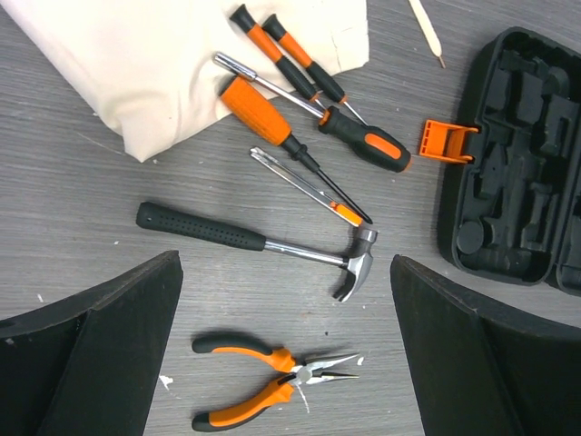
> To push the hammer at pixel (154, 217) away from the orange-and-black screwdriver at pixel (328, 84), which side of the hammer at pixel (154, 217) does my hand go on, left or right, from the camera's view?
right
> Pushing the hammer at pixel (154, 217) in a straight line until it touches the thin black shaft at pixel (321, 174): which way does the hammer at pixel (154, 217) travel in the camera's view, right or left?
right
